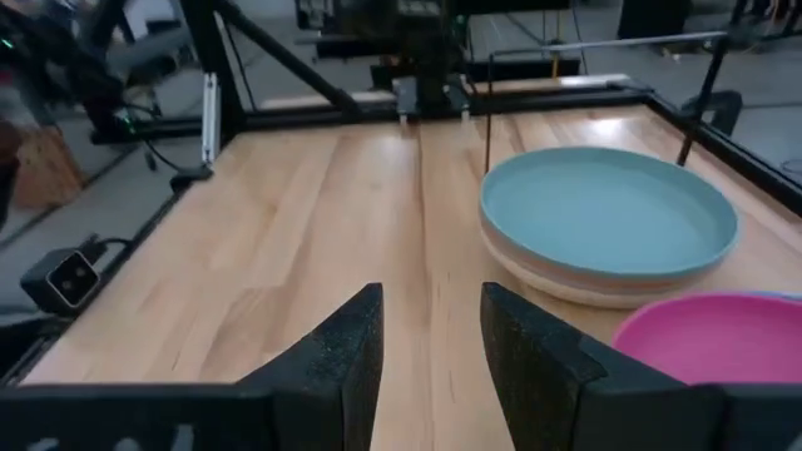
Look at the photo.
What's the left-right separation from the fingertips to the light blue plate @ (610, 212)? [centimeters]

right 19.0 centimeters

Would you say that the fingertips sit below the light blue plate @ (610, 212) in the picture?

yes

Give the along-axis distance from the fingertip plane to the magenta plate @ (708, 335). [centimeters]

12.6 centimeters

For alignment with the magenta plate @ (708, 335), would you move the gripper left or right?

right

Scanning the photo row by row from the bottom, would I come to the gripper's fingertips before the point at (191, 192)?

yes

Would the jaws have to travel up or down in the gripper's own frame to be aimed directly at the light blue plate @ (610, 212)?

down

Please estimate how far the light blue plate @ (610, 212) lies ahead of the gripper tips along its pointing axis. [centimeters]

26.4 centimeters

